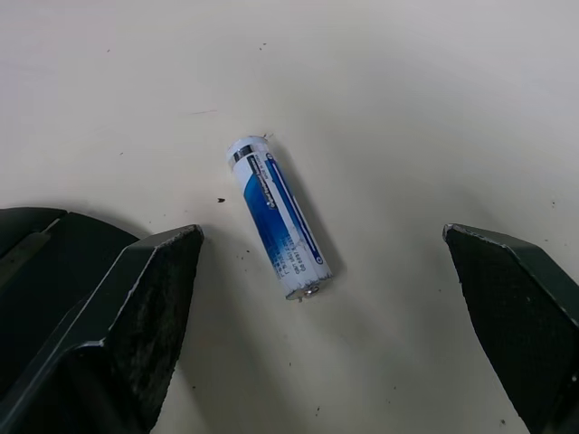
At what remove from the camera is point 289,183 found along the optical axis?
0.114 m

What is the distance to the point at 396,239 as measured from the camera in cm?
10.7

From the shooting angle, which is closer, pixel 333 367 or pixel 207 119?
pixel 333 367

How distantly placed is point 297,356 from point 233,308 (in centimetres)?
2.1

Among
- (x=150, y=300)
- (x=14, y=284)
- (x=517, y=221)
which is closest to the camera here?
(x=150, y=300)

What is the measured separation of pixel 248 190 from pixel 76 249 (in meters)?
0.050

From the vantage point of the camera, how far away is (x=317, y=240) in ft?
0.346

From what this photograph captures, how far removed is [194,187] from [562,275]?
9.5cm

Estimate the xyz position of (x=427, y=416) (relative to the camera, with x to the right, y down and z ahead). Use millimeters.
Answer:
(33, 49, 85)

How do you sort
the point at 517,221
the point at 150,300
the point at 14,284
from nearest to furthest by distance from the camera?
the point at 150,300 < the point at 14,284 < the point at 517,221

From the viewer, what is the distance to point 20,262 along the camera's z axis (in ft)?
0.295

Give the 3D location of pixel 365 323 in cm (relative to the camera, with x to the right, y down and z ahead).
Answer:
(2.0, 3.0, 9.6)

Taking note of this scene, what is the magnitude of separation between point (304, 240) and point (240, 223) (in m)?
0.022

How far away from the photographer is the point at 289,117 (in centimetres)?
12.5

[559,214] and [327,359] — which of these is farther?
[559,214]

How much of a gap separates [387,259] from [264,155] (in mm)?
48

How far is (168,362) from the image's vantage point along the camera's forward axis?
75 mm

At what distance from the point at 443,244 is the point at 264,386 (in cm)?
6.5

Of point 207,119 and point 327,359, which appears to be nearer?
point 327,359

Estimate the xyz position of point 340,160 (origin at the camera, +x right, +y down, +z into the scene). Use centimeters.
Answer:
(1.7, -1.8, 11.8)

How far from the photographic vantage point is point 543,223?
11.2 cm

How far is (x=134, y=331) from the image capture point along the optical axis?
6.1 centimetres

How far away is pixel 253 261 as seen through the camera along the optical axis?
0.102 m
